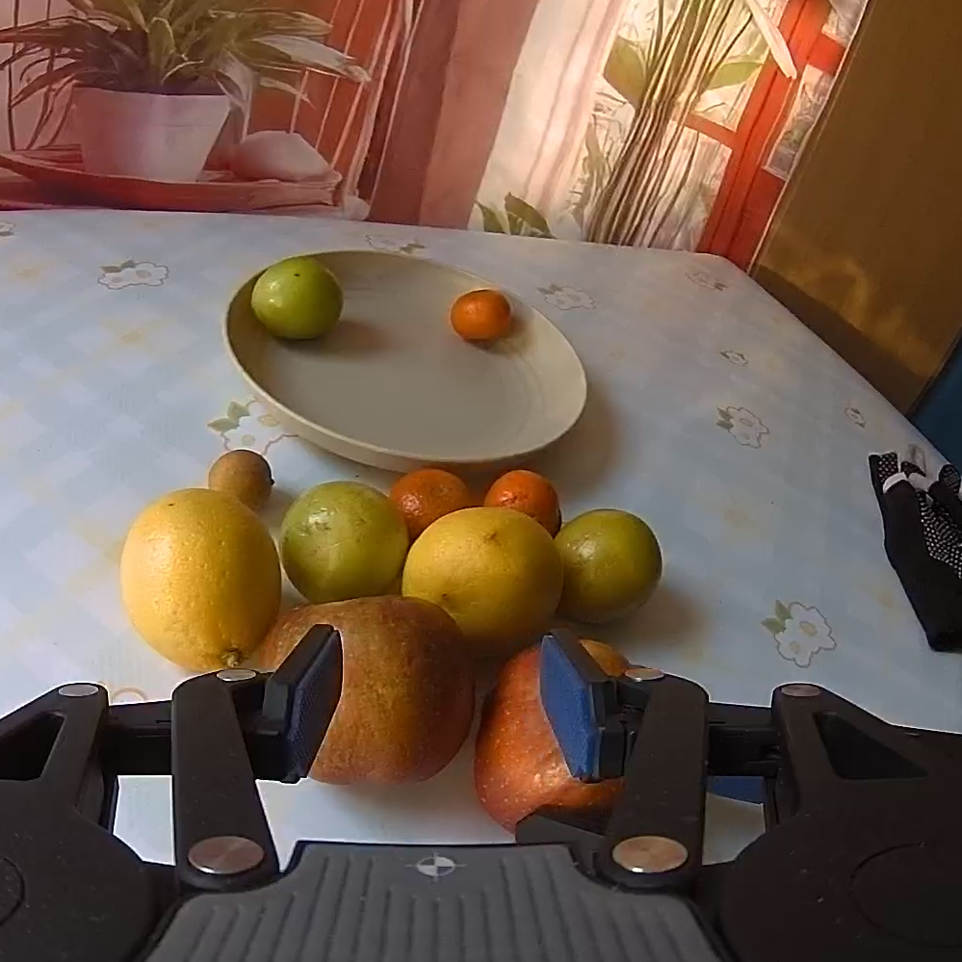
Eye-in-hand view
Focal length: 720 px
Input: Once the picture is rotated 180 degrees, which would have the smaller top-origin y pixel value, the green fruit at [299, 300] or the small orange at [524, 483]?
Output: the small orange
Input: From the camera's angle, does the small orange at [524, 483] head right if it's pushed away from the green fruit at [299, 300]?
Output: yes
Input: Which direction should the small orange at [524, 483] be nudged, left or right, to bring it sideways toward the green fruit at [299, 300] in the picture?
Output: left
